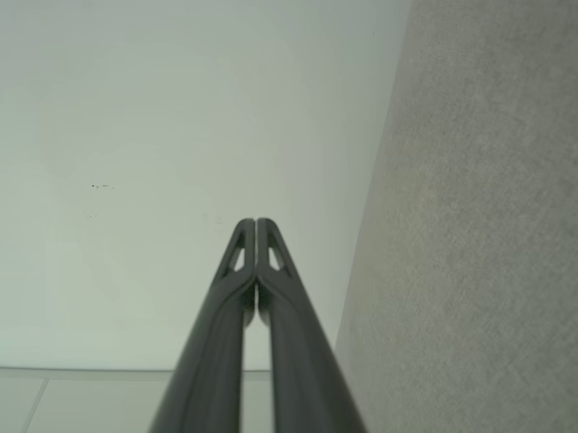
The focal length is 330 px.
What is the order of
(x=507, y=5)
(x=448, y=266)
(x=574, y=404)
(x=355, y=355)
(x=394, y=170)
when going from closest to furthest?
(x=574, y=404)
(x=507, y=5)
(x=448, y=266)
(x=394, y=170)
(x=355, y=355)

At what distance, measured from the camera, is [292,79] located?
55.8 centimetres

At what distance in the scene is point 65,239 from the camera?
0.64 m

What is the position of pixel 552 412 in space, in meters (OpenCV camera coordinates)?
(0.121, 0.090, 0.157)

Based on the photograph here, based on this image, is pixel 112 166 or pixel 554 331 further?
pixel 112 166

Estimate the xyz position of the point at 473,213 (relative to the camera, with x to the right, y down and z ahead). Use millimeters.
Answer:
(109, -2, 206)

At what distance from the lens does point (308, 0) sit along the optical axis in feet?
1.63

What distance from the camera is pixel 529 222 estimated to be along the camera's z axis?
167 mm

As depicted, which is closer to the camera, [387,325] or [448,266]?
[448,266]

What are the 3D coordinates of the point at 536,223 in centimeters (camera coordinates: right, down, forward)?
(11.6, 0.3, 16.4)

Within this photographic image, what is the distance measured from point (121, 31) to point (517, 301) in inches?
23.66

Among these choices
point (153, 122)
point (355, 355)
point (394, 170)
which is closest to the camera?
point (394, 170)

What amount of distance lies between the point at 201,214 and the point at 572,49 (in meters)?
0.59

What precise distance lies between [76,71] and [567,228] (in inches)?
25.41

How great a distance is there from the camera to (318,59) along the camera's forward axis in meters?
0.55

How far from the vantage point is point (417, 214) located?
0.889 feet

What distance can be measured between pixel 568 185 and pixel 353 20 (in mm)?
476

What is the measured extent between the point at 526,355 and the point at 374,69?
1.656ft

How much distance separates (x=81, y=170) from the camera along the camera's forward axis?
1.926ft

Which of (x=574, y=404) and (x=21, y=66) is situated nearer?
(x=574, y=404)

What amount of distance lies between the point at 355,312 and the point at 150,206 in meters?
0.43

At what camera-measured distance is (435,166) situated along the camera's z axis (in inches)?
9.62

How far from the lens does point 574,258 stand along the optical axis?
0.478 ft
